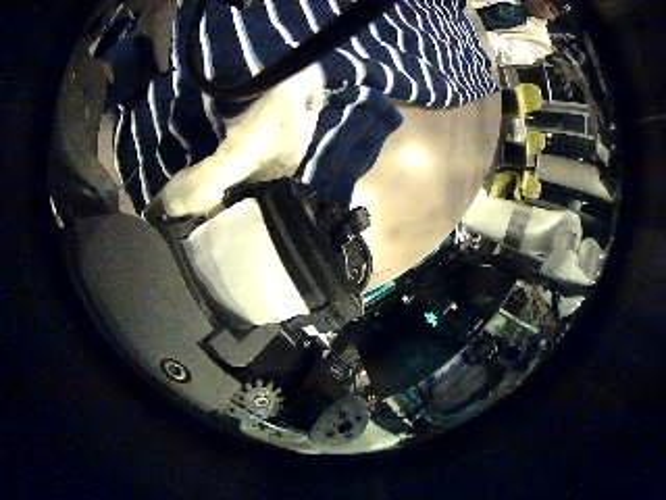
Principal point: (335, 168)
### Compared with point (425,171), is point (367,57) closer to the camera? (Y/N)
Y

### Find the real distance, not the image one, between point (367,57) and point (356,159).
roughly 3.4 inches

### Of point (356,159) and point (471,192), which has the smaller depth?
point (356,159)

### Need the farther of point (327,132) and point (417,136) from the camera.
point (417,136)

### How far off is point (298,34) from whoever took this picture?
roughly 3.6 inches

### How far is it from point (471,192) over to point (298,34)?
roughly 12.2 inches

